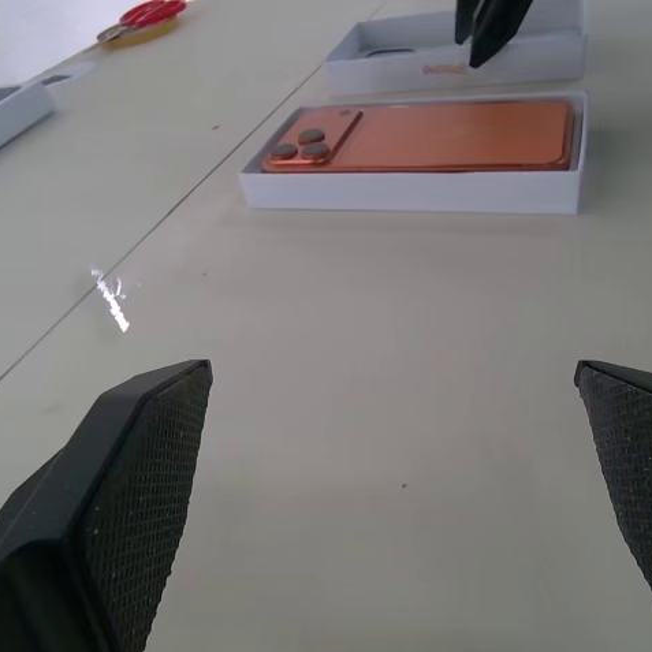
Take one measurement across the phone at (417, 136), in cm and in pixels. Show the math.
Physical size ~ 15.8 cm
Edge pixels: (280, 139), (571, 134)
Apparent size = sqrt((571 - 280)**2 + (139 - 134)**2) = 291 px
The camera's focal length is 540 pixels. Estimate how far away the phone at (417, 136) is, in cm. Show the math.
Depth = focal length * physical size / apparent size = 540 * 15.8 / 291 = 29.3 cm
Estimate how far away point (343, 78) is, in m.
0.40
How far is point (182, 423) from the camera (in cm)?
8.8
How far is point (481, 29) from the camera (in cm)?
33.0
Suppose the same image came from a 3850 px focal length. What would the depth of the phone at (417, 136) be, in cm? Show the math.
Depth = focal length * physical size / apparent size = 3850 * 15.8 / 291 = 209.0 cm
